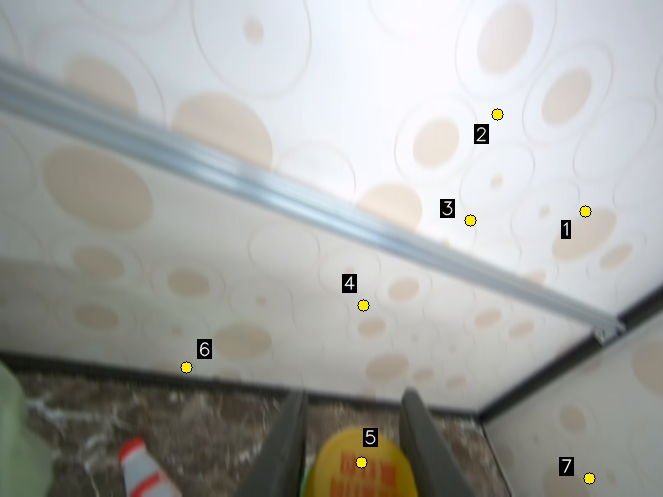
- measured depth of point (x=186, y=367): 561 millimeters
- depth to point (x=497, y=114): 316 millimeters
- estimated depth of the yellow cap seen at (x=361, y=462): 76 millimeters
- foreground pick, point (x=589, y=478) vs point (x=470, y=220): Point (x=470, y=220)
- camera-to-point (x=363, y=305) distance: 513 millimeters
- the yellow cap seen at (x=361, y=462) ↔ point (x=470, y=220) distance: 401 millimeters
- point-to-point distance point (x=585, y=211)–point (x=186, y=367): 750 millimeters
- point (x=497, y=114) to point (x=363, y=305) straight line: 345 millimeters
